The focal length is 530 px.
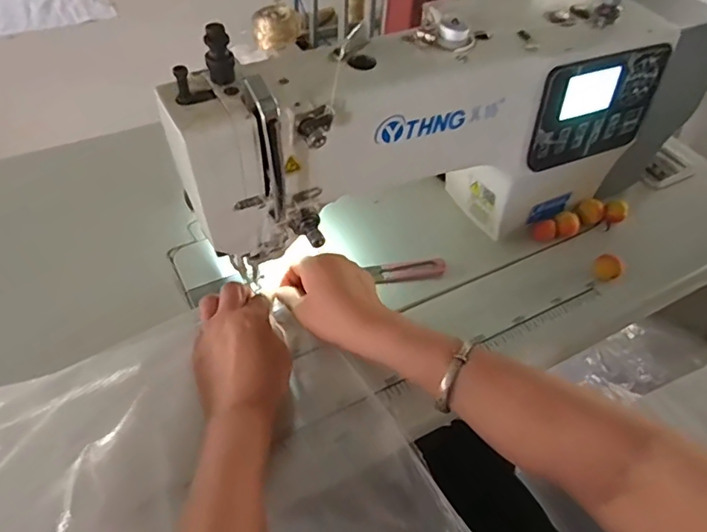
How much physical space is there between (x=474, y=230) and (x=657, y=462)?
0.337 meters

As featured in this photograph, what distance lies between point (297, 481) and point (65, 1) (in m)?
2.481

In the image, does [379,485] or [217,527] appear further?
[379,485]

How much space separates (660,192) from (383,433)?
1.583 ft

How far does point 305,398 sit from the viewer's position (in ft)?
1.517

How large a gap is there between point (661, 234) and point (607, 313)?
0.645 feet

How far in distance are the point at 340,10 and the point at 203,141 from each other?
178.9 cm

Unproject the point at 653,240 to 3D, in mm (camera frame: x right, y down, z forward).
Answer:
(380, -32, 667)

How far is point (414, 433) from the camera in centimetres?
47.1

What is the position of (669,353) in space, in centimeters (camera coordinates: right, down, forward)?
(61.8, 17.1, 102.5)

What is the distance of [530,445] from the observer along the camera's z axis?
1.254 ft

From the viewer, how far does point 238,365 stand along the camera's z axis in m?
0.426

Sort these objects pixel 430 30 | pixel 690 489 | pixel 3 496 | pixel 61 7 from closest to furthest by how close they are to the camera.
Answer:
pixel 690 489 → pixel 3 496 → pixel 430 30 → pixel 61 7

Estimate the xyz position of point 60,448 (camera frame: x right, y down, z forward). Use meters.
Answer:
(-0.210, 0.131, 0.386)

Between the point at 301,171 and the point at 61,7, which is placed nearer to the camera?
the point at 301,171

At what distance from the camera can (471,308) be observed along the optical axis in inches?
26.17

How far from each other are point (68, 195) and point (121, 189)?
55 millimetres

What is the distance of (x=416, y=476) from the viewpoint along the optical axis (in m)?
0.439

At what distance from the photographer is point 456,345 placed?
42.0 cm

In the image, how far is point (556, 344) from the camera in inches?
20.48

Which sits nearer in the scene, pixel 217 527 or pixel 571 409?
pixel 217 527

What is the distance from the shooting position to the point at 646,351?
101.2cm

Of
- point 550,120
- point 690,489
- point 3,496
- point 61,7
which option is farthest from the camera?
point 61,7
